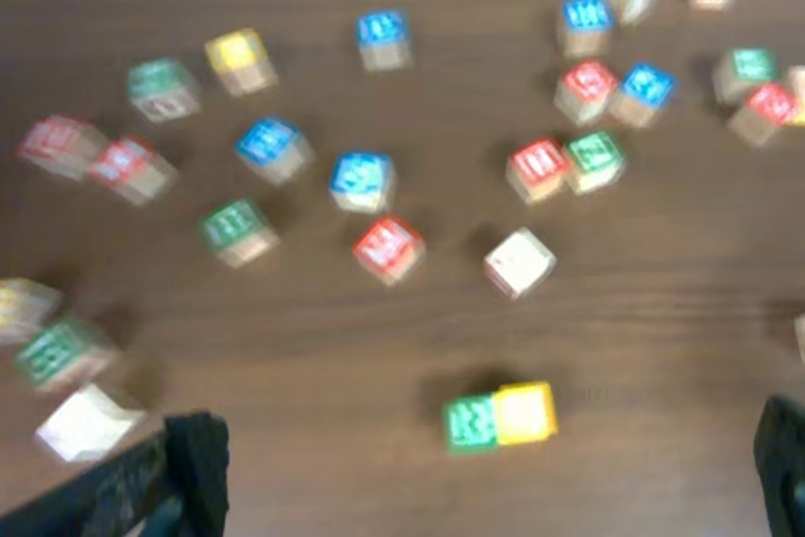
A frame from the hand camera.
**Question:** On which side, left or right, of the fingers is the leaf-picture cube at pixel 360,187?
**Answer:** left

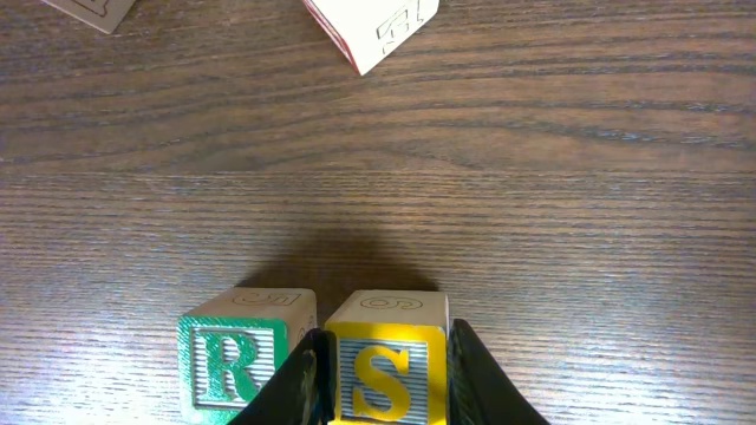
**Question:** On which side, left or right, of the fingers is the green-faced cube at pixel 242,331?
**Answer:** left

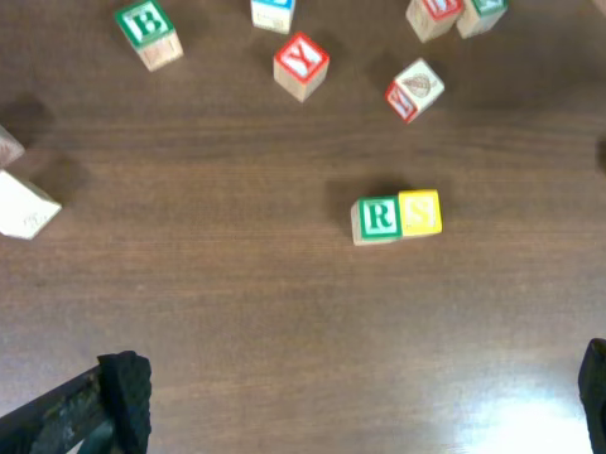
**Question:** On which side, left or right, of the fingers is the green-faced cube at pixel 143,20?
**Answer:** left

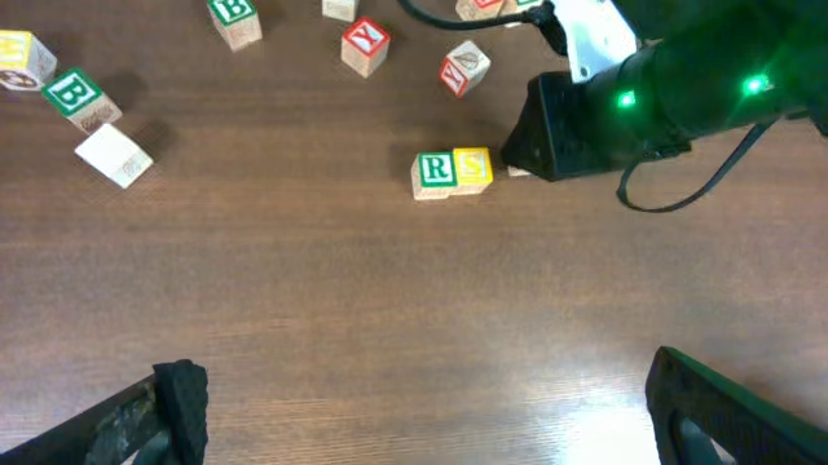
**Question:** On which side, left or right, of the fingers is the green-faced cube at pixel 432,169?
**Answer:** right

